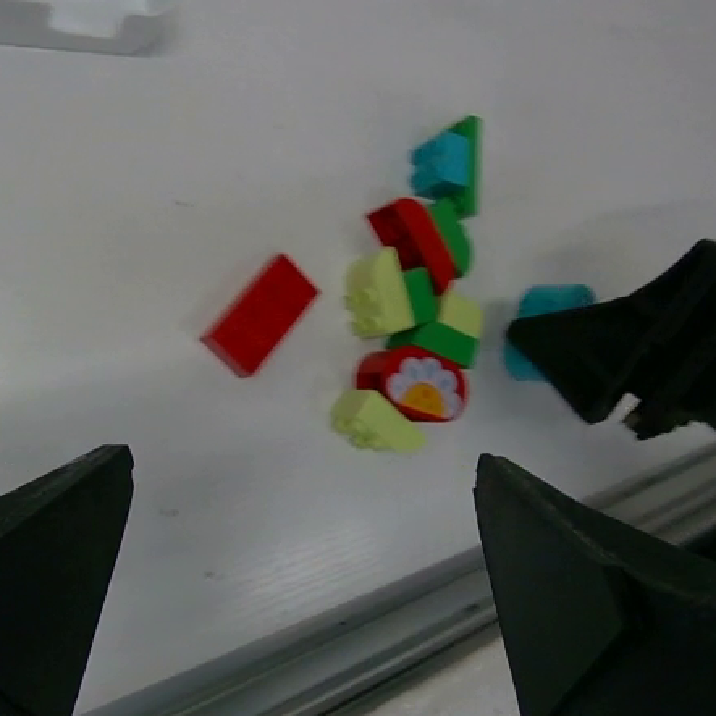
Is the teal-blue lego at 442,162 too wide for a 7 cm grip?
Nope
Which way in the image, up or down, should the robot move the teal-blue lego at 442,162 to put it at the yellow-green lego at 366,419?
Down
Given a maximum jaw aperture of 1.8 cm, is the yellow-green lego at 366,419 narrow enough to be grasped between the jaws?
Nope
